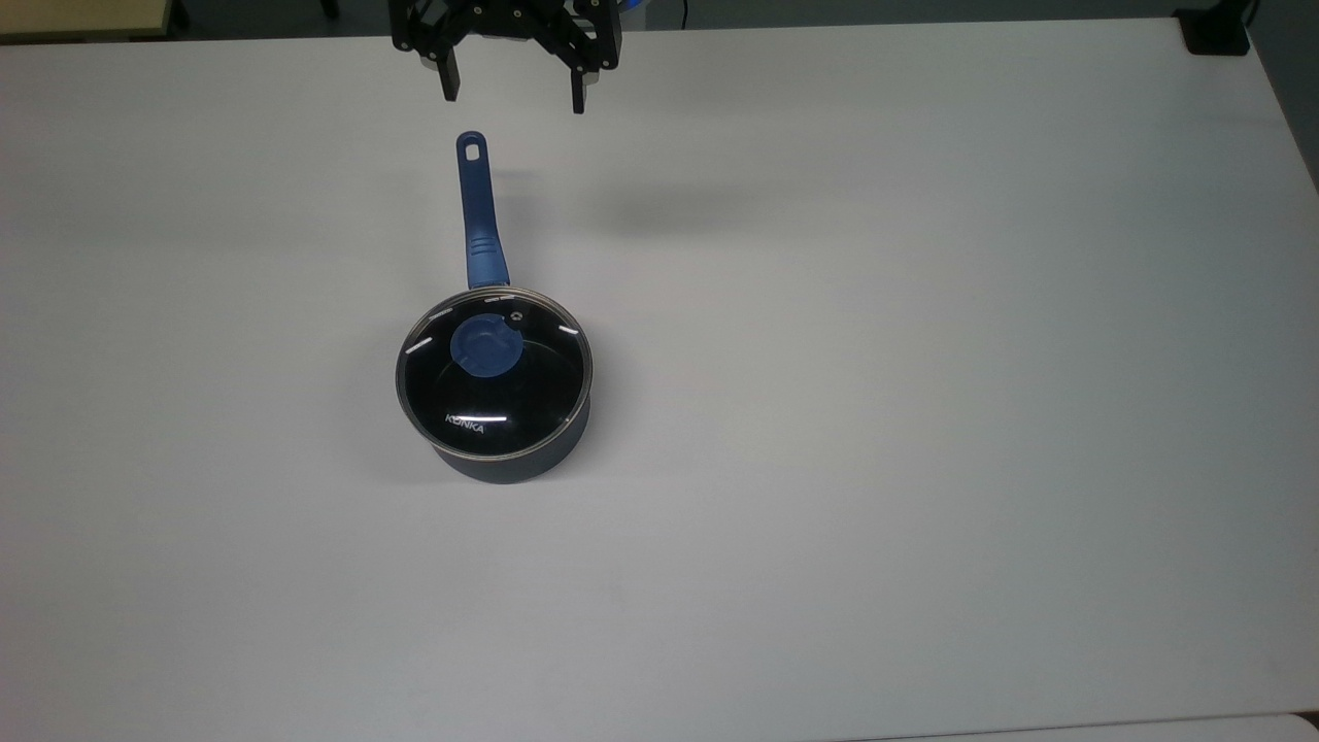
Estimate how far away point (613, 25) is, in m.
0.61
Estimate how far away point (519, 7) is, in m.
0.57
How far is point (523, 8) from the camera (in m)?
0.58
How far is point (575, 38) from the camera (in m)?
0.62
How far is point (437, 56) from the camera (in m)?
0.62
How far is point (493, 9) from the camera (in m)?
0.58
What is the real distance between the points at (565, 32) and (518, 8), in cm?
4.1
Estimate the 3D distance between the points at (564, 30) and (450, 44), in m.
0.08
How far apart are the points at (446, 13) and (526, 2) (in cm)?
6.5
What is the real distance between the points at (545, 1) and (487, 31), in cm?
4.8
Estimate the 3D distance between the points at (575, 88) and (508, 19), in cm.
6.7
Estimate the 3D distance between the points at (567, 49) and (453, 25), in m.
0.07
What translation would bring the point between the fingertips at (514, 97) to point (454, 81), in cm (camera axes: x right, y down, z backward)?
-4.2, -0.9, 0.6
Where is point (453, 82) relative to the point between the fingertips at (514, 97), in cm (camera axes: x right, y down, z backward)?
-4.3, -0.8, 0.6
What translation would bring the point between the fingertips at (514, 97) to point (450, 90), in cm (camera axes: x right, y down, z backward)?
-4.3, -0.2, 1.2
